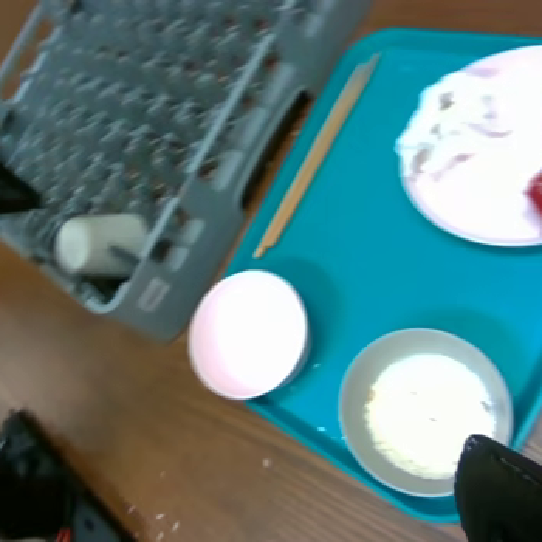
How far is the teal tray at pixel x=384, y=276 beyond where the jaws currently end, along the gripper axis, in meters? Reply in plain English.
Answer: Moving straight along its axis, the tool tip reaches the level of the teal tray at pixel x=384, y=276 after 0.349 meters.
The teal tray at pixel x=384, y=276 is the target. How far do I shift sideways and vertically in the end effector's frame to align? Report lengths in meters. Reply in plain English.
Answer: To center the teal tray at pixel x=384, y=276 on the tool axis, the gripper moves 0.154 meters to the right and 0.120 meters down.
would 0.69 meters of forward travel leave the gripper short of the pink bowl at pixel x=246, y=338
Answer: Nope
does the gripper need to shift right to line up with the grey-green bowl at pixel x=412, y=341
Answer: Yep
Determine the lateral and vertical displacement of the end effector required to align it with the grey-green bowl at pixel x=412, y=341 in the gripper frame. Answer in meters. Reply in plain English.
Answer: To line the gripper up with the grey-green bowl at pixel x=412, y=341 in its own frame, it should move 0.156 meters to the right and 0.142 meters down.
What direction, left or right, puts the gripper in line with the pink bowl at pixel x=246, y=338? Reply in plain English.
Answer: Measured against the claw, the pink bowl at pixel x=246, y=338 lies right.
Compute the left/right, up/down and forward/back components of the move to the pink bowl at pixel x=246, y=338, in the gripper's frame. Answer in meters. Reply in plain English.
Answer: The hand-frame displacement from the fingertips to the pink bowl at pixel x=246, y=338 is 0.030 meters to the right, 0.189 meters down and 0.353 meters forward.
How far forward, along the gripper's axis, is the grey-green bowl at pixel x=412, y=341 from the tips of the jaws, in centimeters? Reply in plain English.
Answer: The remaining forward travel before the fingers are even with the grey-green bowl at pixel x=412, y=341 is 27.1 centimeters.
